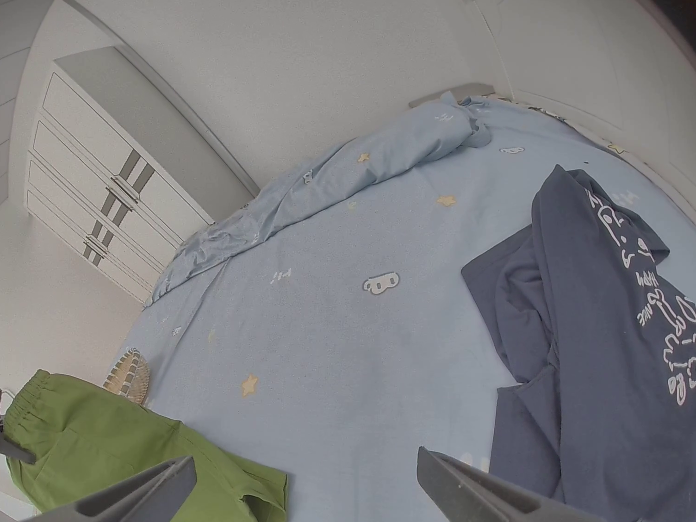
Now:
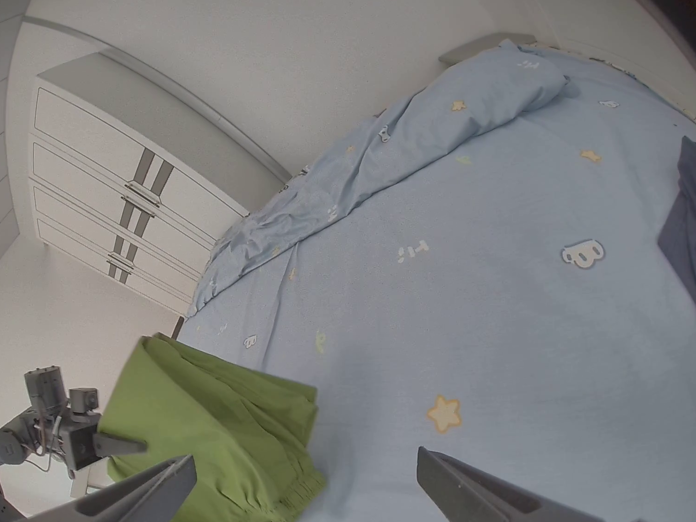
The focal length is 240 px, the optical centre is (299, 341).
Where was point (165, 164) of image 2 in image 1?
[148, 166]
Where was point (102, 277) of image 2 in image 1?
[76, 256]
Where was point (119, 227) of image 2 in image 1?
[99, 214]
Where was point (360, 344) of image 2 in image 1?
[228, 338]
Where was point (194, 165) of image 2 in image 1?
[173, 173]
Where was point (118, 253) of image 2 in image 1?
[95, 237]
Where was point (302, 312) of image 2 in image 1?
[210, 312]
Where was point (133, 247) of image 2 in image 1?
[109, 234]
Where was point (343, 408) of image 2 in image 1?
[205, 379]
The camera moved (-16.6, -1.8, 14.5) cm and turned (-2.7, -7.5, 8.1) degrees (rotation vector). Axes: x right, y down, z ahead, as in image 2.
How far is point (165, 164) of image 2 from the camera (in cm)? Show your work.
In image 1: (148, 166)
Lens distortion: too large to triangulate
Estimated depth ≈ 93.2 cm
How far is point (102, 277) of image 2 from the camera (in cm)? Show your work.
In image 1: (76, 256)
Lens distortion: too large to triangulate
Estimated depth ≈ 191.7 cm
